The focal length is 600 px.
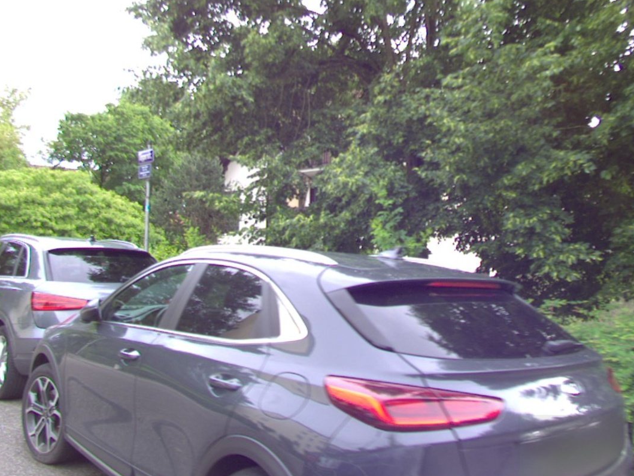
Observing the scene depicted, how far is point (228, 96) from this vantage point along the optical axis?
26.1 ft

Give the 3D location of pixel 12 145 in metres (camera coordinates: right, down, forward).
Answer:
(-17.79, -5.26, 36.16)

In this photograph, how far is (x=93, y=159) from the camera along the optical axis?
124ft

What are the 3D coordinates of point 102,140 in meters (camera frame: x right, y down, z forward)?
(-13.94, -6.18, 39.86)

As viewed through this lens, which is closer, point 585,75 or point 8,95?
point 585,75

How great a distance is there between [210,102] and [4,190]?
15.8m

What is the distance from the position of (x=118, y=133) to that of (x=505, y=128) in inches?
1442

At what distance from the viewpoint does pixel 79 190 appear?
842 inches

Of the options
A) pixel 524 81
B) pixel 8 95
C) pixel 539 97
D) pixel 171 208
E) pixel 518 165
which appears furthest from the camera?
pixel 8 95

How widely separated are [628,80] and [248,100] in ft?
15.2

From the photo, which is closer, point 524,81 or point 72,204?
point 524,81

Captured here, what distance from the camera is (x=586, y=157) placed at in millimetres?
5341

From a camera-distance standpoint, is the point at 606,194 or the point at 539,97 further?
the point at 606,194

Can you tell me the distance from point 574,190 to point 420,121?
3.33 meters

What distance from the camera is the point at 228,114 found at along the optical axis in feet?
28.7

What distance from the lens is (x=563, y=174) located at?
554cm

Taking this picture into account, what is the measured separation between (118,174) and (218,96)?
32.2 m

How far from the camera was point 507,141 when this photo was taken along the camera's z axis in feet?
20.2

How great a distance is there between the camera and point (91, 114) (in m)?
38.2

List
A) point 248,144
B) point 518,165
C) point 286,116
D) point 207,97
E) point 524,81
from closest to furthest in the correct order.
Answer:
point 524,81, point 518,165, point 207,97, point 248,144, point 286,116

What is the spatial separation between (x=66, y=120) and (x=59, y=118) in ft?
8.80

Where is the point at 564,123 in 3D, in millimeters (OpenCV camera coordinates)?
(2837, -1270, 6657)

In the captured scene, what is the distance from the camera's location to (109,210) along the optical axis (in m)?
21.8
